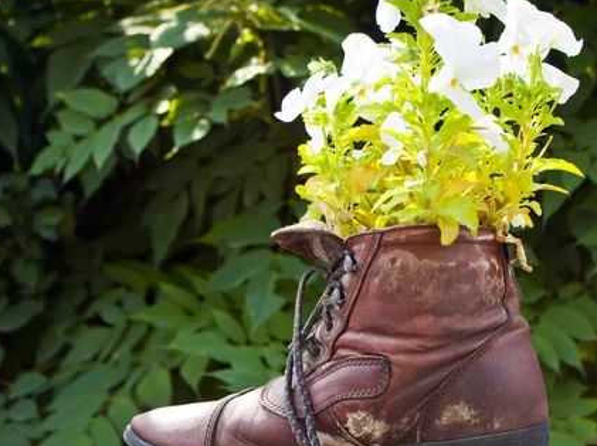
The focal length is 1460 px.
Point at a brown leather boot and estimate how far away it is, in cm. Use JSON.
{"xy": [380, 373], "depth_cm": 97.8}
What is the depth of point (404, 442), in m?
0.990
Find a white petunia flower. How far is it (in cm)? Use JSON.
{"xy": [461, 61], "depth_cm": 93.6}
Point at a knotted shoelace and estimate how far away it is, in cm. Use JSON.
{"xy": [298, 370], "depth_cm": 100.5}
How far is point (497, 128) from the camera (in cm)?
98.9
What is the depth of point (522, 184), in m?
0.995
